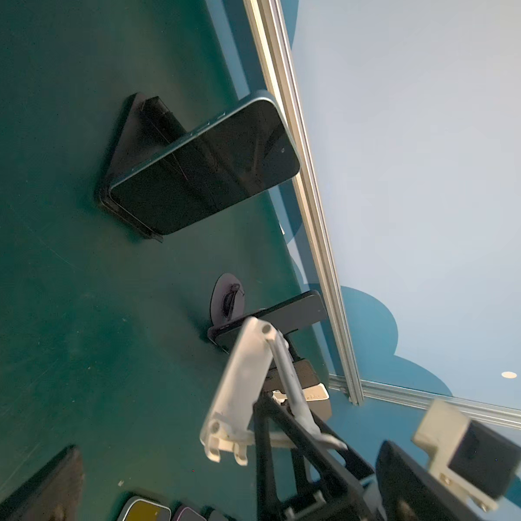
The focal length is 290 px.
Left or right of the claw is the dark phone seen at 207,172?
left
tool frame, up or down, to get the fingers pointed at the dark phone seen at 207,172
up
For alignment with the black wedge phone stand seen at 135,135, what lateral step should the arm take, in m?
0.084 m left
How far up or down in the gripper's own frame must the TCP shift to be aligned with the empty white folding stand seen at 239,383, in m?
0.092 m down
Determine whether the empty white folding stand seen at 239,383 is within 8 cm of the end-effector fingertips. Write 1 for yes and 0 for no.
0
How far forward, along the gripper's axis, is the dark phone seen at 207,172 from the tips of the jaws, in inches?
6.7 in
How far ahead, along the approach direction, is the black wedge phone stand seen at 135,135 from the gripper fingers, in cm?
23.8 cm
